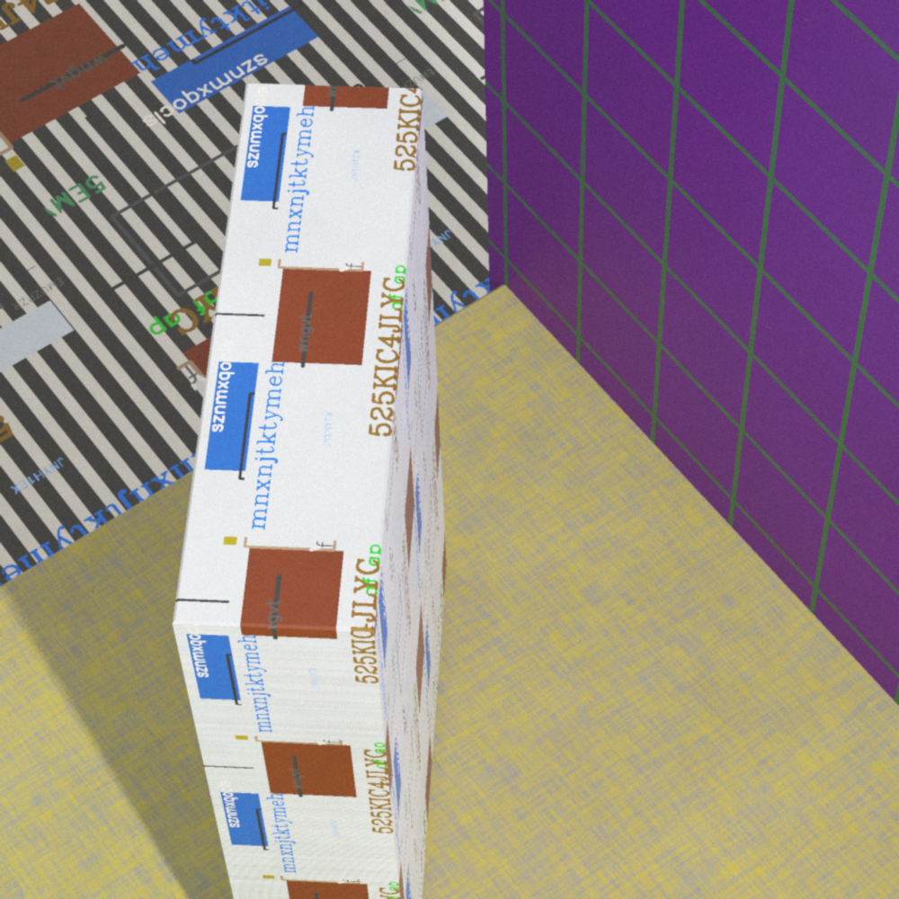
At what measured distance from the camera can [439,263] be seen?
7.454 ft

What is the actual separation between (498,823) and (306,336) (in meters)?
0.299

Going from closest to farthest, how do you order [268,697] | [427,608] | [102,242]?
[268,697] < [427,608] < [102,242]

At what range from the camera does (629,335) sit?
1092 mm

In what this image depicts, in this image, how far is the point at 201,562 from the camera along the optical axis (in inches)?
29.91

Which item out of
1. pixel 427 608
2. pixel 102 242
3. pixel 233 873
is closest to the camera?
pixel 233 873

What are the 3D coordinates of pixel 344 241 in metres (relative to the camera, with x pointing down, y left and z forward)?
(-0.063, 0.032, 0.822)

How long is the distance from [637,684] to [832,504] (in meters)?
0.113

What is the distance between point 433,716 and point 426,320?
0.198 m

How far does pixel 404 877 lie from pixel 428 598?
4.56 inches

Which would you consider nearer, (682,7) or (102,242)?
(682,7)

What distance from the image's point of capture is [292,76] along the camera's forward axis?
7.845 feet

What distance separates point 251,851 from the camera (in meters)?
0.872

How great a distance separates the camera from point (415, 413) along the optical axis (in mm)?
883

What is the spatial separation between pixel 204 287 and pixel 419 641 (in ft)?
4.426

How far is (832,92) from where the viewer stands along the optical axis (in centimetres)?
85.5

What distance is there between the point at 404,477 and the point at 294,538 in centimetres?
8.8

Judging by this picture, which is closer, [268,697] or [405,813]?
[268,697]

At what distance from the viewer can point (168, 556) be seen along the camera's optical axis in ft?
3.626

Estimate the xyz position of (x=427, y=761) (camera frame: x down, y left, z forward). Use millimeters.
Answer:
(118, 8, 1020)

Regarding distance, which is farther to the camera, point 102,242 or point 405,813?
point 102,242

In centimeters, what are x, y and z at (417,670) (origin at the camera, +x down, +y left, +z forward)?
(7.7, 1.1, 94.2)

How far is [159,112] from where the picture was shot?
7.782 feet
